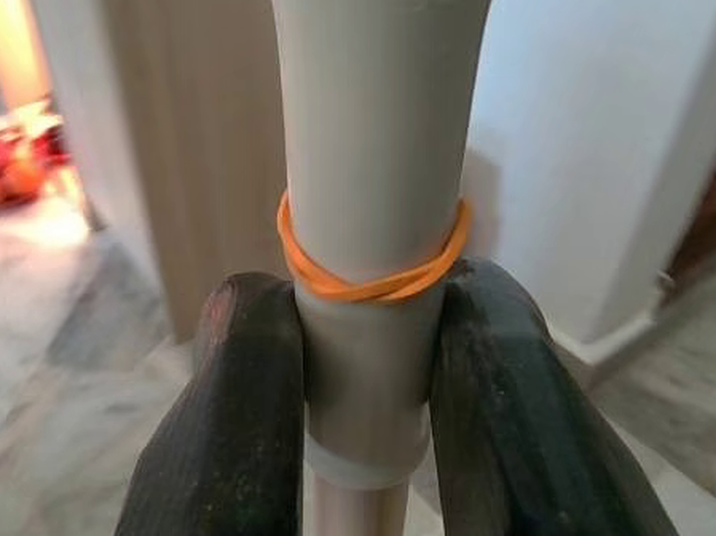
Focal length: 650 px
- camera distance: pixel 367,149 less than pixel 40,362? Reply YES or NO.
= YES
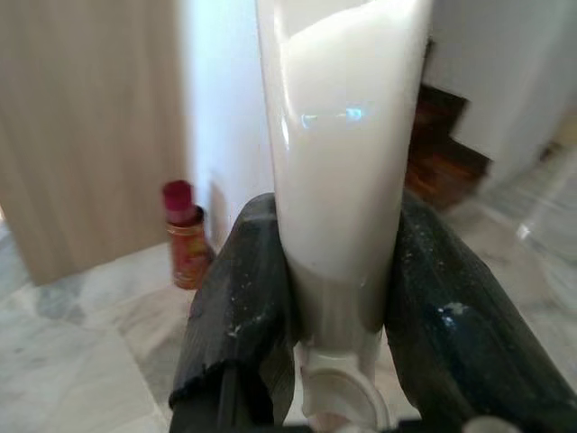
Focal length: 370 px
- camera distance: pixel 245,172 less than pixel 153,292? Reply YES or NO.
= YES
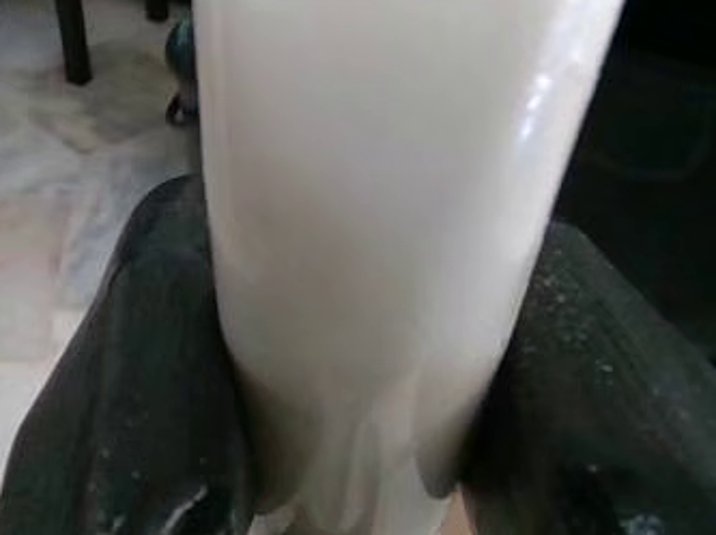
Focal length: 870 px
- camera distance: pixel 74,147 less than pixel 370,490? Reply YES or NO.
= NO
